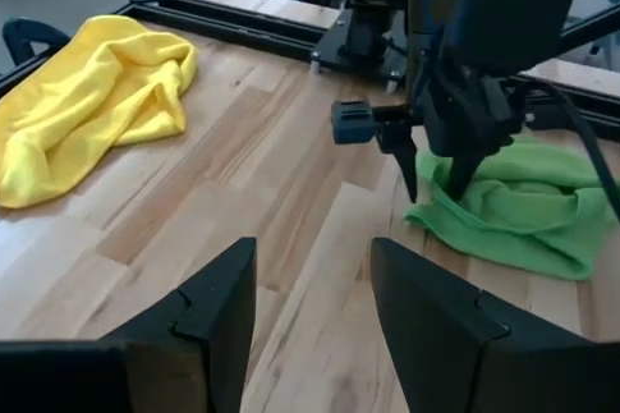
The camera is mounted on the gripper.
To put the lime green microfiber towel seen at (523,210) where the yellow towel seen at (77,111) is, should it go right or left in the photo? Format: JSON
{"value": "left"}
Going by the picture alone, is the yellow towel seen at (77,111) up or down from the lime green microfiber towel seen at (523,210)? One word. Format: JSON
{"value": "up"}
